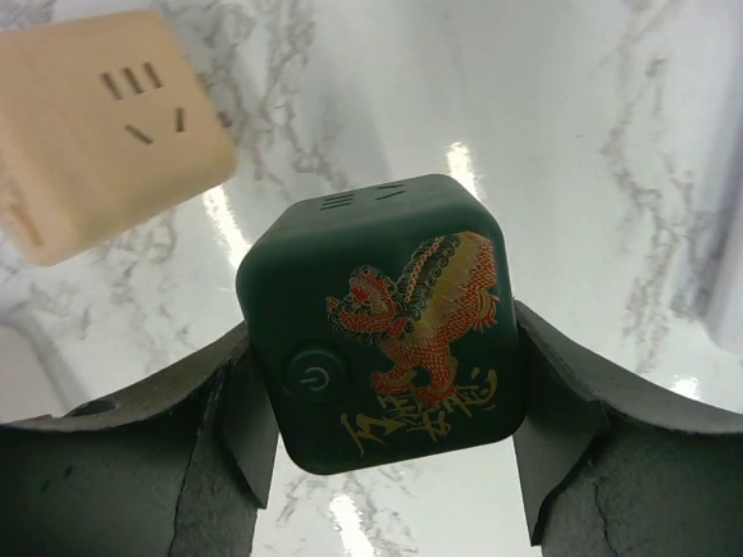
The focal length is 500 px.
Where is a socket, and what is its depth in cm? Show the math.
Position in the image: (106, 135)
Edges: (37, 27), (135, 224)
Apparent size = √((135 - 37)² + (224 - 27)²) = 220 px
True size ≈ 5.7 cm
Distance from the camera = focal length · true size / apparent size = 500 · 5.7 / 220 = 13.0 cm
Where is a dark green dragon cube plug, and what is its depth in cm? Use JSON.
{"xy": [374, 293], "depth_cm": 10.1}
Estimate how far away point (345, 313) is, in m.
0.101
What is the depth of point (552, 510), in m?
0.101
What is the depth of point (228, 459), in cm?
9.4
